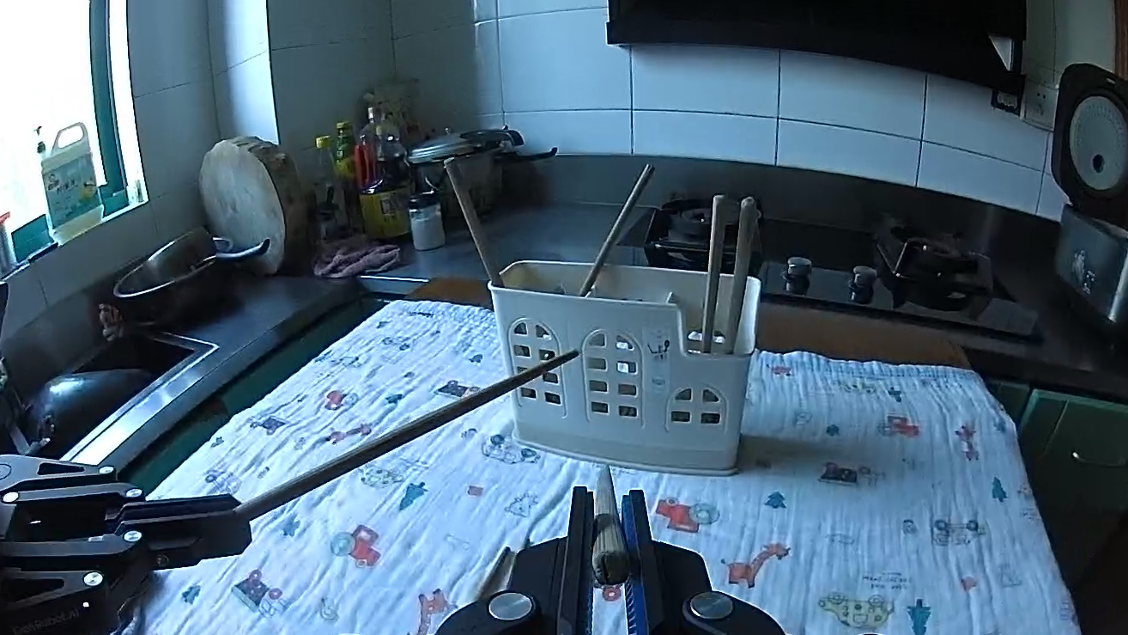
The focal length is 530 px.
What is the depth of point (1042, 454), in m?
0.598
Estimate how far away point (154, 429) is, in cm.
52.0
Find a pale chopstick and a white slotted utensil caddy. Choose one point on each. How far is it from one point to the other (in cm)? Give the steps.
Pale chopstick: pixel (618, 228), depth ≈ 39.0 cm
White slotted utensil caddy: pixel (646, 402), depth ≈ 38.4 cm
Difference in the image plane ≈ 13.2 cm
Depth difference = 39.0 − 38.4 = 0.6 cm
Distance = √(difference in the image plane² + depth difference²) = √(13.2² + 0.6²) = 13.2 cm
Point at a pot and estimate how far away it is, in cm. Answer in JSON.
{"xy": [174, 278], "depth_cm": 72.4}
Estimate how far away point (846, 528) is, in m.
0.344
